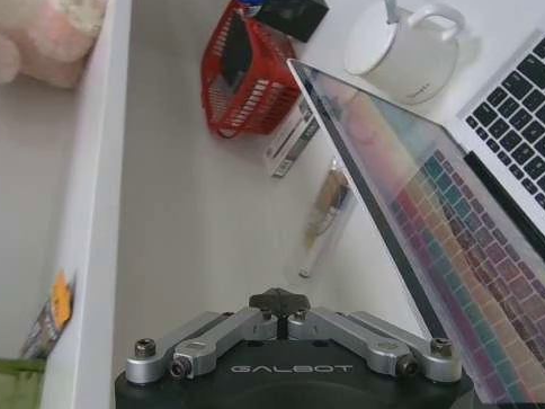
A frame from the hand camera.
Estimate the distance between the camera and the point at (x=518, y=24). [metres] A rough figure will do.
0.44
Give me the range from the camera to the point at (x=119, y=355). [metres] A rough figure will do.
0.48
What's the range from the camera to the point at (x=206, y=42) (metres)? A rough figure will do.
0.90
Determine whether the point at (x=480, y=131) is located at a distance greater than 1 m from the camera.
No
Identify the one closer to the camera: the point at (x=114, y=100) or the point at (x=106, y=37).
point at (x=114, y=100)
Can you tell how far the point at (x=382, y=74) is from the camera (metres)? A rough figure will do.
0.48
